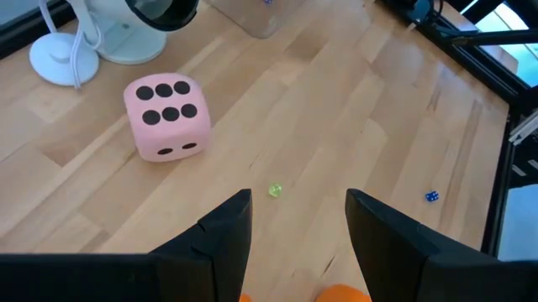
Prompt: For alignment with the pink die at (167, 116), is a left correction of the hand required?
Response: Yes

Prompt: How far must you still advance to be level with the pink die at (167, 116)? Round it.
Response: 0.21 m

